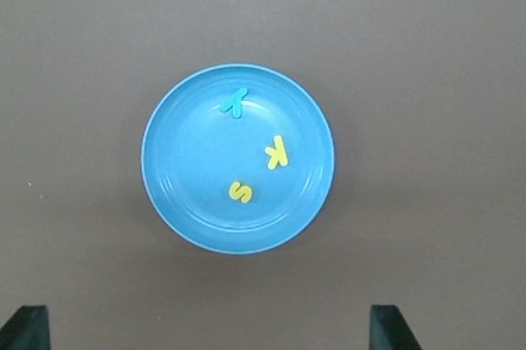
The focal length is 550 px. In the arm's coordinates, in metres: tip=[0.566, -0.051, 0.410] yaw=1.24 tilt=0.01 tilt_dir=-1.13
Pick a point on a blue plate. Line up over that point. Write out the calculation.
Blue plate: at (236, 144)
Spot straight below the gripper: (239, 134)
Error right in the image ≈ -0.003 m
Error up in the image ≈ -0.012 m
Image right, in the arm's axes = (cos(yaw), sin(yaw)) = (cos(1.24), sin(1.24)) = (0.325, 0.946)
Image up, in the arm's axes = (-sin(yaw), cos(yaw)) = (-0.946, 0.325)
Move = error right * image right + error up * image up = -0.003 * (0.325, 0.946) + (-0.012) * (-0.946, 0.325) = (0.010, -0.007) m
Target = tip + move = (0.566, -0.051) + (0.010, -0.007) = (0.576, -0.058) m
Distance to move = sqrt(0.010^2 + (-0.007)^2) = 0.012 m
Lined up to begin with (within 0.02 m)? 0.012 < 0.02, so yes
